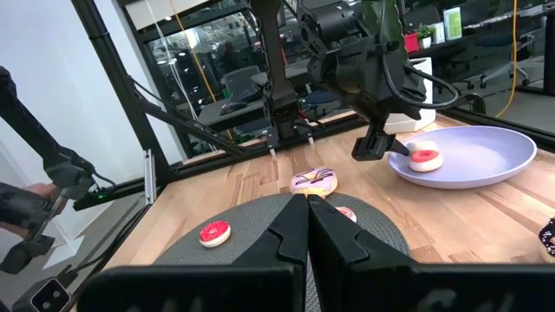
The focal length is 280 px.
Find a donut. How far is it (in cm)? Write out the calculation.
Position in the image: (315, 182)
Edge pixels: (292, 179), (336, 183)
Size in the image = √((336 - 292)² + (183 - 179)²) = 44 px
Real size ≈ 7.7 cm
Distance from the camera = focal length × real size / size in the image = 280 × 7.7 / 44 = 49.0 cm
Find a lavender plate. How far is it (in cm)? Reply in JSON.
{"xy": [488, 152], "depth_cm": 44.2}
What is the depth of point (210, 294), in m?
0.036
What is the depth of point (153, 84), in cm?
341.9
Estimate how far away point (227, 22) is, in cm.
338.7
